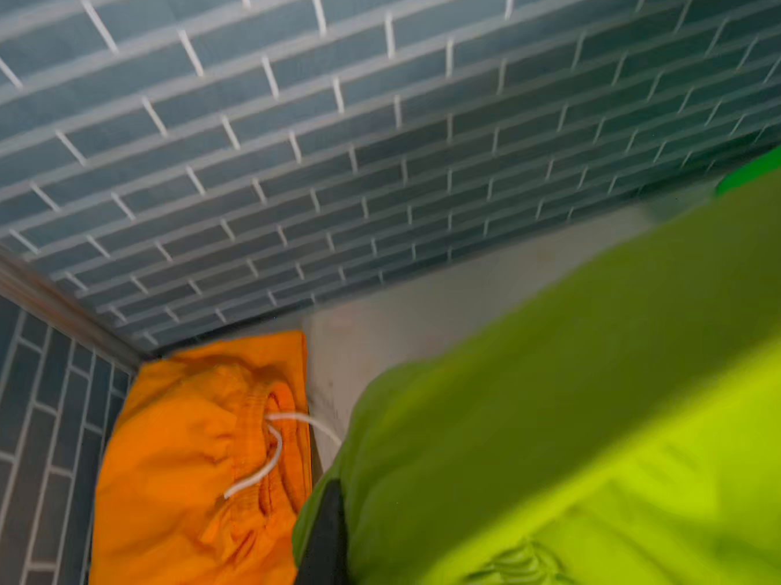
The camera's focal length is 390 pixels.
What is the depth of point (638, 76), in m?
0.508
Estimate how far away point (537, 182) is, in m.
0.609
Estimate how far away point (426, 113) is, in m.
0.457
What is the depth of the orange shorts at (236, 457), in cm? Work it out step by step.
True size ≈ 28.6 cm
Edges: (104, 457), (317, 457)
Apparent size = 317 − 104 = 213 px
Depth = focal length × true size / apparent size = 390 × 28.6 / 213 = 52.4 cm
